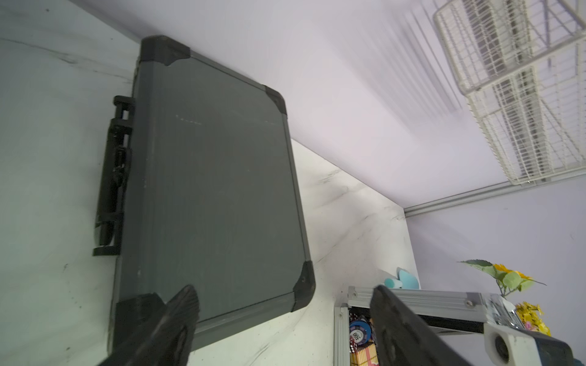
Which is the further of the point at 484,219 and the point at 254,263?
the point at 484,219

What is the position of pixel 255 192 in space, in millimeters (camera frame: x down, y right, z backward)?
(14, -43, -261)

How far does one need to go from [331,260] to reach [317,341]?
0.471 ft

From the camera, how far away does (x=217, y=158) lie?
0.795ft

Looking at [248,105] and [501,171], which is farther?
[501,171]

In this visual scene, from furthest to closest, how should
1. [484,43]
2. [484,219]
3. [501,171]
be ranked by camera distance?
[484,219], [501,171], [484,43]

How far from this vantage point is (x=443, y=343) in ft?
0.205

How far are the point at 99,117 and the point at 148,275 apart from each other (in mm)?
219

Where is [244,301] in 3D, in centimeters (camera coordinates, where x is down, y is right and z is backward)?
(11.4, -4.5, -20.7)

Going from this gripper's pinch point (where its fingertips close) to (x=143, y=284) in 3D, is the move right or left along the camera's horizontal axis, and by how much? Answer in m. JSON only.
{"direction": "left", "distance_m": 0.114}

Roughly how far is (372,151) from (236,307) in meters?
0.509

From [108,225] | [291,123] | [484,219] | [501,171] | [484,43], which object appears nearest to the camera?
[108,225]

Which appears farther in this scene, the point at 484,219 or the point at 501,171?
the point at 484,219

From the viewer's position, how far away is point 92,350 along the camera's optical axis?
0.650 ft

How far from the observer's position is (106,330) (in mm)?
207

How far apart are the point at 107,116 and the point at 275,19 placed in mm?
275

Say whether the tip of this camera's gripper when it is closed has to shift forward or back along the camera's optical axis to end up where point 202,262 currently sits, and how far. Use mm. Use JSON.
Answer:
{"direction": "forward", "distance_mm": 99}

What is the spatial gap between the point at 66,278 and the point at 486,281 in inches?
38.39

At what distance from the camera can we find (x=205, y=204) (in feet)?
0.704

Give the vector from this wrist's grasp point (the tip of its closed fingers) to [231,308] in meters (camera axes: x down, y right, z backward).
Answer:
(0.065, -0.055, -0.102)

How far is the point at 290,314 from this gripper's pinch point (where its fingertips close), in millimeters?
299

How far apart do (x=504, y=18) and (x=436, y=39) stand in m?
0.080

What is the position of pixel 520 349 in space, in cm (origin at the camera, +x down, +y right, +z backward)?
(14.4, 21.0, -18.6)

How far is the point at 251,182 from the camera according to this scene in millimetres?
262

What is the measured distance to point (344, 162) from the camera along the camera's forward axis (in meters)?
0.614

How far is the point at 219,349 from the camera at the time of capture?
0.863 feet

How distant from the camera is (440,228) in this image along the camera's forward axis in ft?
2.573
